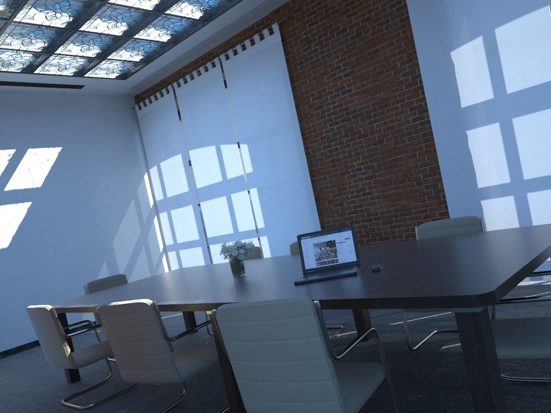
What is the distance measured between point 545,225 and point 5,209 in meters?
7.22

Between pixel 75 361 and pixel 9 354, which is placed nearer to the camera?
pixel 75 361

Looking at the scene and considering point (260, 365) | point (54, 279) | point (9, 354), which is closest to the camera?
point (260, 365)

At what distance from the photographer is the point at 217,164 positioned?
7.78m

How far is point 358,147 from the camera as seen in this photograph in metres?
6.06

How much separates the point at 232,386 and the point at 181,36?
546 centimetres

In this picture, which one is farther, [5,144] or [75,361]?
[5,144]

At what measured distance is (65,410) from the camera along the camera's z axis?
4032 mm

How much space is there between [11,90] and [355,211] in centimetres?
570

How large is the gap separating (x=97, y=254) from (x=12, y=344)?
190 cm

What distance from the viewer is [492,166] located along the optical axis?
4.94 m

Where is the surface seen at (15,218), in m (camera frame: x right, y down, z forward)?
(-4.02, -0.12, 7.38)

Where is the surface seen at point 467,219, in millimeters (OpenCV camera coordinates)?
(1524, -51, 3778)

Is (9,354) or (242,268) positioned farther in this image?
(9,354)

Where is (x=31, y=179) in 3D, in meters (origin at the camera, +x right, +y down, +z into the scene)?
(-3.90, -0.73, 7.62)

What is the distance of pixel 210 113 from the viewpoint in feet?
25.2

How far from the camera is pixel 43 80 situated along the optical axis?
739cm

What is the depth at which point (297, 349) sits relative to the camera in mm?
1964

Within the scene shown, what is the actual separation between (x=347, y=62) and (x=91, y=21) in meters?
3.18

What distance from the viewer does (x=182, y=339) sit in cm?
576

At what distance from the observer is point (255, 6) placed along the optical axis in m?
6.34

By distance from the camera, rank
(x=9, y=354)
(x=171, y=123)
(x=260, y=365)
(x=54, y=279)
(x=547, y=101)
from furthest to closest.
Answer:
(x=171, y=123), (x=54, y=279), (x=9, y=354), (x=547, y=101), (x=260, y=365)

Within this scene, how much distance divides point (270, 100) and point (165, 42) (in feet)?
5.82
